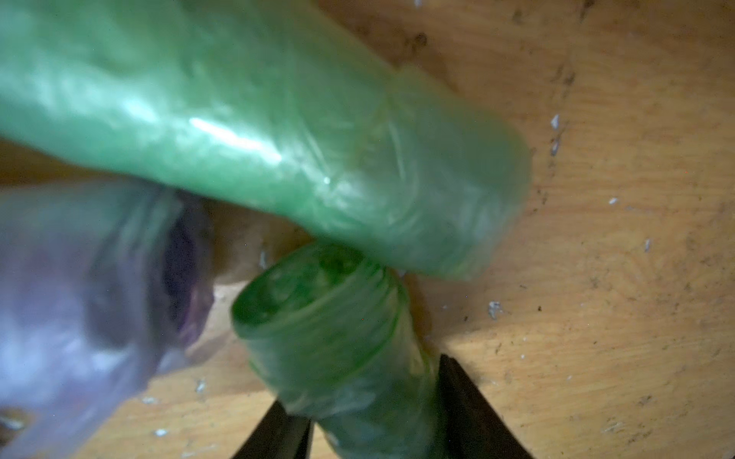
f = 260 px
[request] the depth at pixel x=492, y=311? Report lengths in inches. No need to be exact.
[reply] about 4 inches
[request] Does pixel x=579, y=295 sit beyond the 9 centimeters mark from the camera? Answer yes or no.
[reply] yes
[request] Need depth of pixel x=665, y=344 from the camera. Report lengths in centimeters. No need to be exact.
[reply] about 15 centimeters
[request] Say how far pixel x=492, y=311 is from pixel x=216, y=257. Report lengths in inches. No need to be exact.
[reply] about 4 inches
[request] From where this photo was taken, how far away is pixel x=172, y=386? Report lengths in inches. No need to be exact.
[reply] about 3 inches
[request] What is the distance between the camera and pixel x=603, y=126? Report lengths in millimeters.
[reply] about 86 millimeters
